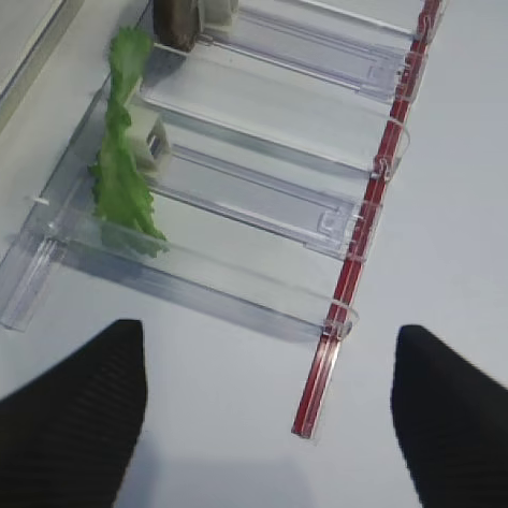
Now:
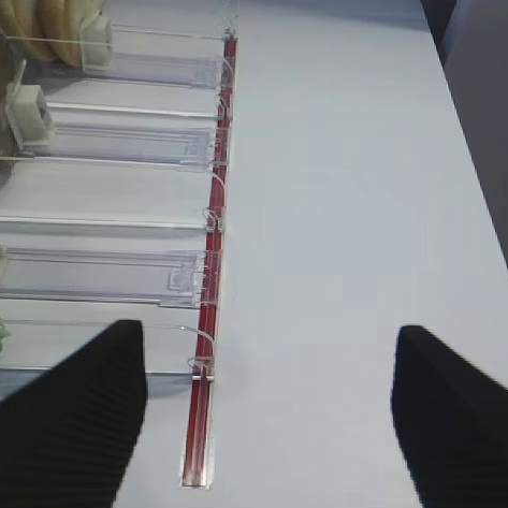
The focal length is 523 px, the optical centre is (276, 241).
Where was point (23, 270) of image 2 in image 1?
[183, 170]
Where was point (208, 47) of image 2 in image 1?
out of view
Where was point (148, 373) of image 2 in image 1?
[281, 313]
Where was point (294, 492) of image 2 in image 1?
[394, 477]
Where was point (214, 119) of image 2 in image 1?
[409, 37]
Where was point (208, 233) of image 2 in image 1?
[372, 179]
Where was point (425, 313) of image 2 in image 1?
out of view
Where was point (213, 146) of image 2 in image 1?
[400, 74]
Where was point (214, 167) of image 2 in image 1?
[395, 100]
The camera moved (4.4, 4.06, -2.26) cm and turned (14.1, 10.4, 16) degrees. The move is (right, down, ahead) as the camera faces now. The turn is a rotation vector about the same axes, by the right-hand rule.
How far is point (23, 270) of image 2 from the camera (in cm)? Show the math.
In image 1: (183, 170)
Lens distortion: small
Without the rotation = (183, 170) rotated by (-14.1, -10.4, -16) degrees = (82, 342)
Parallax in y = 342 - 270 = 72 px
Pixels from centre = 342 - 241 = 101 px
Depth = (focal length × move down - pixels from centre × move ahead) / parallax = (523 × 4.06 - 101 × (-2.26)) / 72 = (2123.38 - (-228.26)) / 72 = 2351.64 / 72 = 32.7 cm
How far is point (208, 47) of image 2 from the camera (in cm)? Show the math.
In image 1: out of view, so can't triangulate
Depth ≈ 48.3 cm
